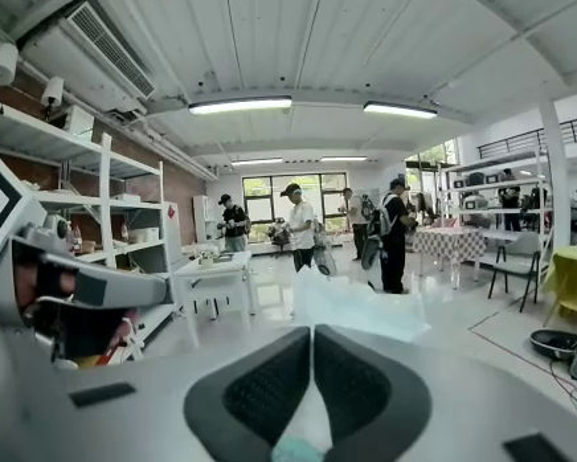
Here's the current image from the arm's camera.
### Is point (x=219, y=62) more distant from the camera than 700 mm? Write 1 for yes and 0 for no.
1

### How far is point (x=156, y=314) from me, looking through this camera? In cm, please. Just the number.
207.9

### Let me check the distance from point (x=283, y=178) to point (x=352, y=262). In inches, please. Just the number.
108.5

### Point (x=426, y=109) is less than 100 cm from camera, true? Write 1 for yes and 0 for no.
0

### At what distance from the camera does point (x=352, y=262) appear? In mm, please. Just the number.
4169

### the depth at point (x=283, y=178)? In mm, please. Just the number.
5153

